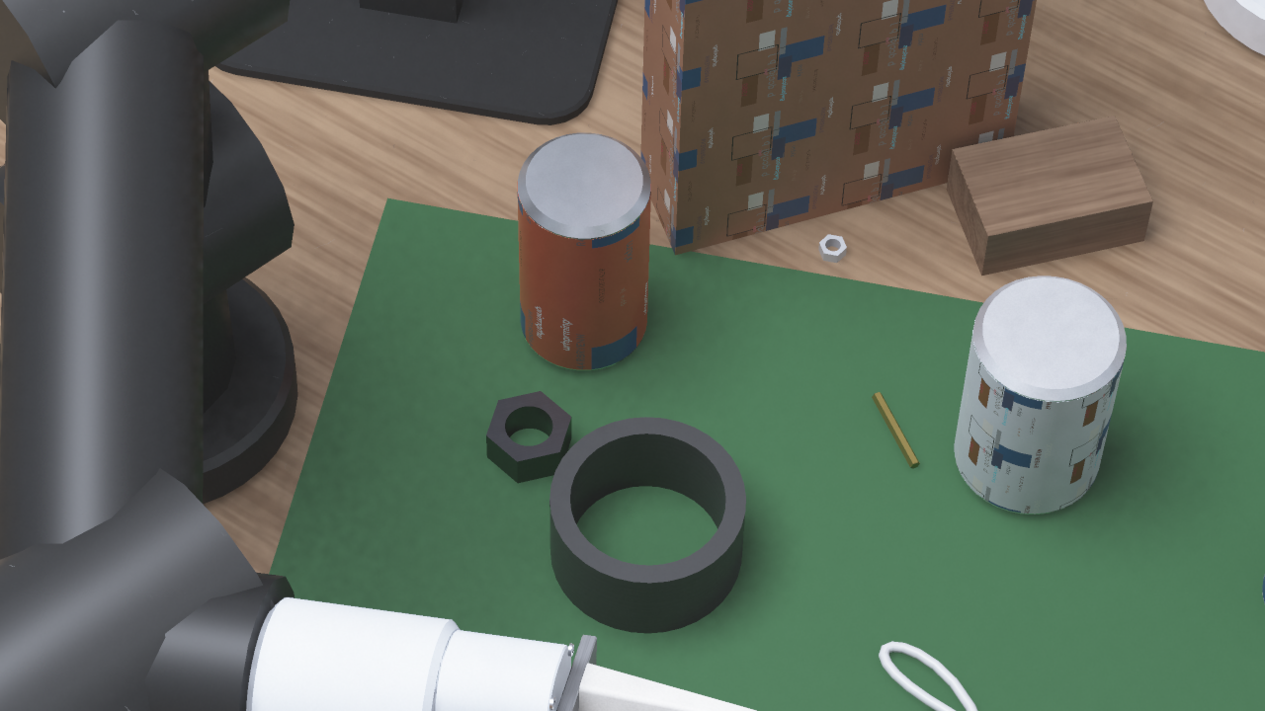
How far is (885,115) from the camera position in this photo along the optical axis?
176.5 cm

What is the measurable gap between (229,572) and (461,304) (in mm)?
484

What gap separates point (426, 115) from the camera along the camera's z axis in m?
1.857

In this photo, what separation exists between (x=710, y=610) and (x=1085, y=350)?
22.4cm

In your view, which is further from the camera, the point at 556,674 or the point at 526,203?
the point at 526,203

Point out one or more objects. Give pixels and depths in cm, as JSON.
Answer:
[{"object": "can", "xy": [1039, 394], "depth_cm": 162.6}]

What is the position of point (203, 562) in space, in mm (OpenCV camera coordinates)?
(-166, 80, 1315)

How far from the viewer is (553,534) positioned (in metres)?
1.661

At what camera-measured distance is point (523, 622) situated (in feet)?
5.495

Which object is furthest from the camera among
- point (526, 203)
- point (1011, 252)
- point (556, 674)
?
point (1011, 252)

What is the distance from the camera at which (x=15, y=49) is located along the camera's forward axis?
1.416 meters

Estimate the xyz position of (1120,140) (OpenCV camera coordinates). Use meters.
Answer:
(0.259, -0.114, 1.808)

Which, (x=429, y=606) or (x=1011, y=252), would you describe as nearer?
(x=429, y=606)

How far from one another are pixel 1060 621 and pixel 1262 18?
38.9cm

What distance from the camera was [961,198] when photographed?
5.930ft

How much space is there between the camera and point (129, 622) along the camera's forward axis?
130.1 centimetres

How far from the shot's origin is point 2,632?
1.292 meters

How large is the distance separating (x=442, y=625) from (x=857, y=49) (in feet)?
1.666
